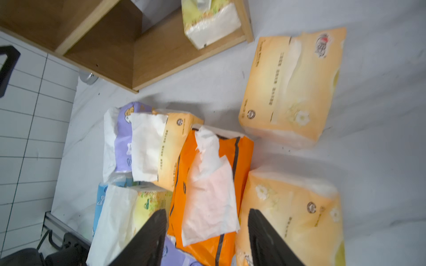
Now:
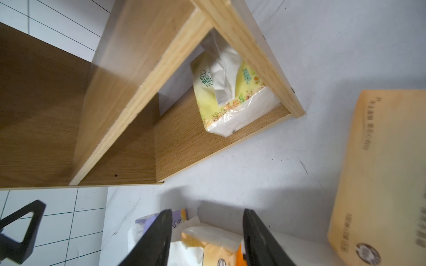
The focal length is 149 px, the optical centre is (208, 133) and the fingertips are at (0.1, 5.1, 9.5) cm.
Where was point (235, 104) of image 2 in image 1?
[210, 14]
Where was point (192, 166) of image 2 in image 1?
[167, 76]
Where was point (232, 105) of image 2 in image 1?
[207, 15]
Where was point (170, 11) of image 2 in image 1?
out of view
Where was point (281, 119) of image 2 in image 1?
[238, 40]
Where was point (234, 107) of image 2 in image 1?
[208, 17]
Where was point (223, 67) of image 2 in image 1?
out of view
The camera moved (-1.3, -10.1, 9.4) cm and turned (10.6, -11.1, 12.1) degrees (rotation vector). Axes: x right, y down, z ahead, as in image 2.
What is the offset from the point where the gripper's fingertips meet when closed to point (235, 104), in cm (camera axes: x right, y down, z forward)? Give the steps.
Match in image 1: (210, 14)
Lens distortion: small, but non-square pixels can throw off triangulation
Depth ≈ 16.3 cm
Right of the camera ≈ 3.0 cm
Down from the camera ≈ -3.0 cm
Offset = (right, down, depth) - fingertips = (3.0, -3.0, 16.3) - (0.1, 5.1, 9.5) = (2.9, -8.1, 6.8) cm
Is that point where the fingertips would close? no
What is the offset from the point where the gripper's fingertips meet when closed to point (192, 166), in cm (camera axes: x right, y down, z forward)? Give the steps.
Match in image 1: (167, 76)
Lens distortion: small, but non-square pixels can throw off triangulation
Depth ≈ 28.1 cm
Right of the camera ≈ -2.9 cm
Down from the camera ≈ 5.8 cm
Offset = (right, down, depth) - fingertips = (-2.9, 5.8, 28.1) - (0.1, 5.1, 9.5) = (-3.0, 0.7, 18.6) cm
Is that point where the fingertips would close? no
